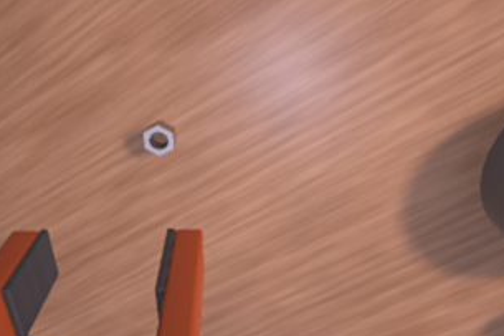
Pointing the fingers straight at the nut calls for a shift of 0.3 cm right and 0.4 cm up.
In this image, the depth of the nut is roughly 17.8 cm.
